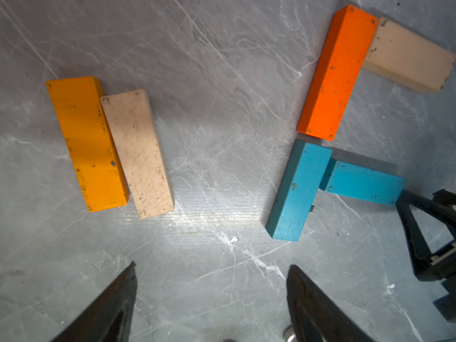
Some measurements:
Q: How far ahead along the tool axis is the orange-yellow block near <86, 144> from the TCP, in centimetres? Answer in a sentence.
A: Along where the gripper points, the separation between its tips and the orange-yellow block near <86, 144> is 6.2 cm.
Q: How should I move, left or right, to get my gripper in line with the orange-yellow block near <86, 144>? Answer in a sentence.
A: The orange-yellow block near <86, 144> lies to the gripper's left.
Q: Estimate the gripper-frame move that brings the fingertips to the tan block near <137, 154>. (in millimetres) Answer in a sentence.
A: Measured from the fingertips in gripper coordinates, the tan block near <137, 154> lies 56 mm left, 33 mm up and 67 mm forward.
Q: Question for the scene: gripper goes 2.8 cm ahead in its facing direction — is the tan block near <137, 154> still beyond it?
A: yes
